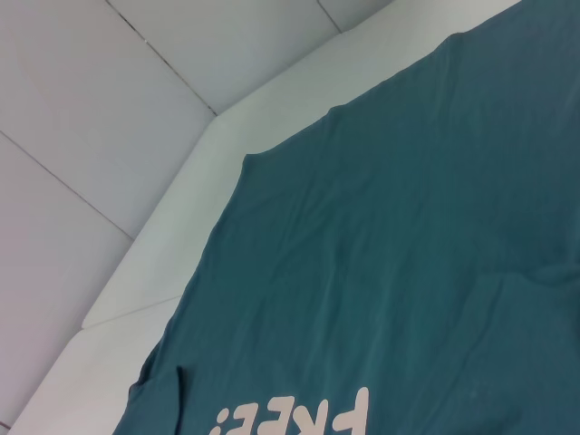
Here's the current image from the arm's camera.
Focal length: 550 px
The point at (264, 284): more than 1 metre from the lens or not? Write 1 for yes and 0 for no.
0
So how far away from us is the point at (205, 68) in this picture in meters? A rough figure will do.
1.23 metres
What's the range from the camera to the point at (191, 89) in meters? A rough figure will do.
1.29 metres
How far is the point at (68, 130) from me, looking through this camera in meters? A rough figure will do.
1.06 metres
